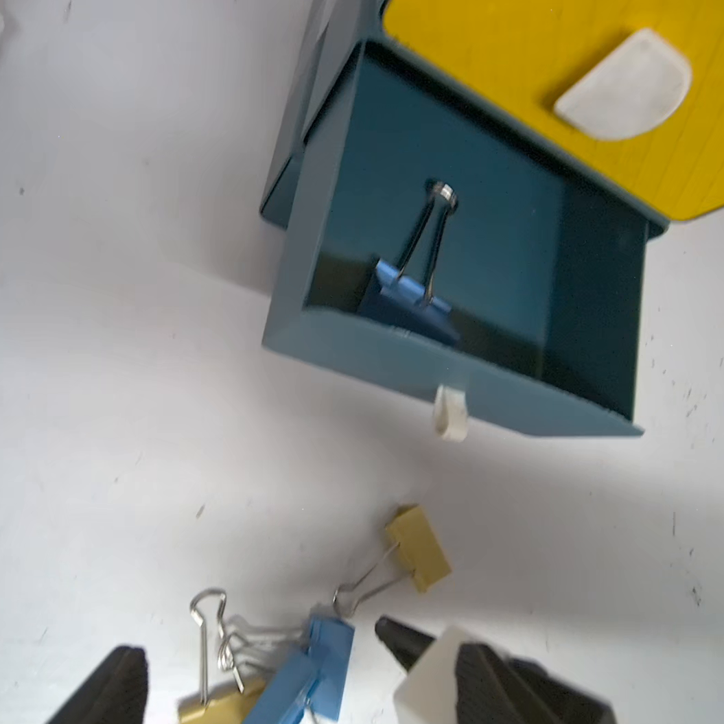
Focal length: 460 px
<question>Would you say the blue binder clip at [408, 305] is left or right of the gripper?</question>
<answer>Right</answer>
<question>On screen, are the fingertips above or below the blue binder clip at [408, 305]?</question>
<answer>Below</answer>
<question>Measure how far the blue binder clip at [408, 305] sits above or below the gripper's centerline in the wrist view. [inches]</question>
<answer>Up: 0.9 inches</answer>
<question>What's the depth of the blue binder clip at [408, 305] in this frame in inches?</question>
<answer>9.2 inches</answer>
